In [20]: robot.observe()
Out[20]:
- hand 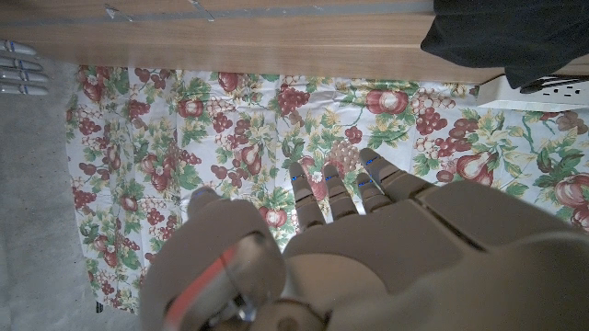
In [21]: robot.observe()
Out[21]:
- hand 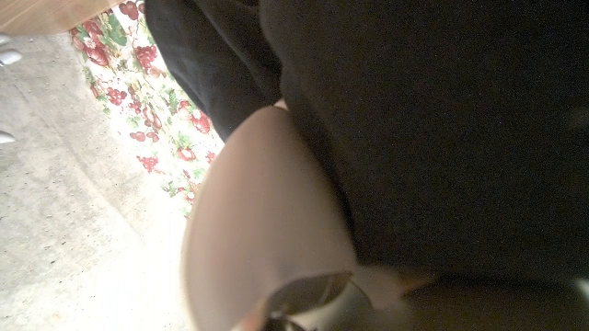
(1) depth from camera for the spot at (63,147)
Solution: 0.909 m
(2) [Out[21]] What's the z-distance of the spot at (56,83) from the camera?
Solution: 0.904 m
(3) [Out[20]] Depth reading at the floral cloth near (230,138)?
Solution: 0.617 m
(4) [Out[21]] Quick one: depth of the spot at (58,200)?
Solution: 0.876 m
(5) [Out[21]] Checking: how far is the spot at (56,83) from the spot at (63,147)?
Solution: 0.262 m
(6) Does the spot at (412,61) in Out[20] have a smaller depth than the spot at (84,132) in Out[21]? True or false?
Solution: true
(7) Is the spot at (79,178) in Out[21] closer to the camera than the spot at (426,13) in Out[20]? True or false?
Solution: false
